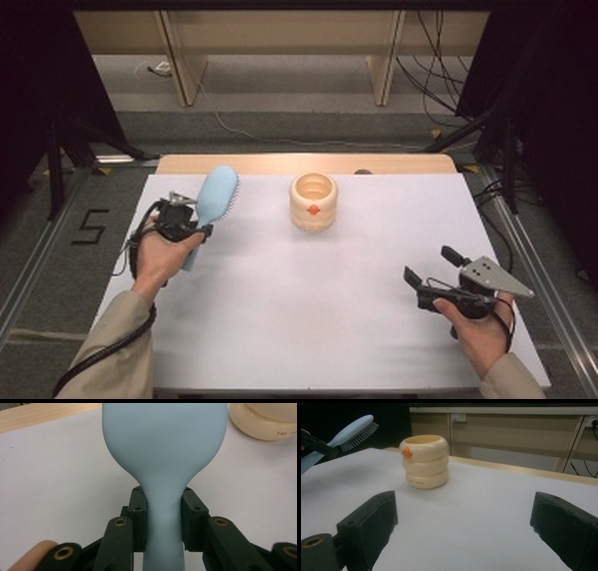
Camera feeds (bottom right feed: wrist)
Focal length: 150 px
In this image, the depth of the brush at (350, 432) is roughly 35.4 cm.
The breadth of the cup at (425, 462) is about 9.6 cm.
